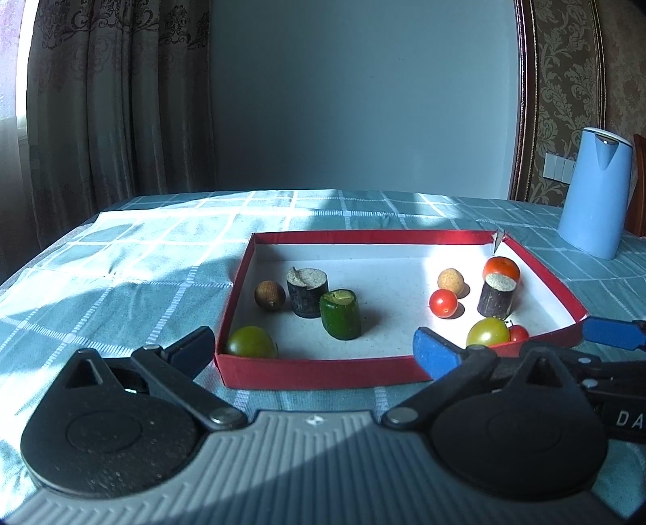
Operator: How should the dark cut cylinder seen at (308, 283) be displaced, using the camera's left/right, up/down and forward/back directions, so that it sits where the brown round fruit seen at (270, 294) is?
A) 3.2 cm left; 1.0 cm down; 0.4 cm forward
B) 3.2 cm right; 1.0 cm down; 0.4 cm forward
Robot: A
Operator: Based on the image, is the brown round fruit seen at (270, 294) more than 5 cm across?
A) Yes
B) No
Robot: B
Operator: Is the gripper opening of 5.8 cm too narrow to fit around the dark cut cylinder seen at (308, 283)?
A) Yes
B) No
Robot: B
